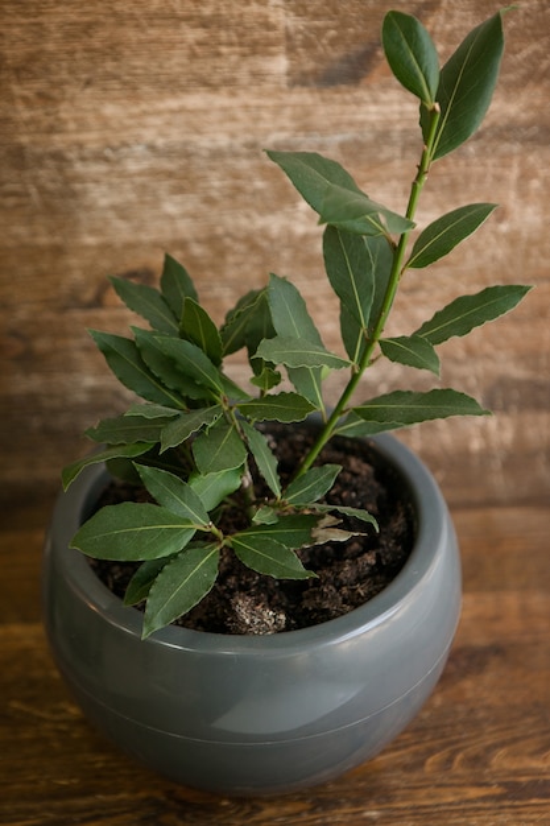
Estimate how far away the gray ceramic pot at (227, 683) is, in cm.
73.2
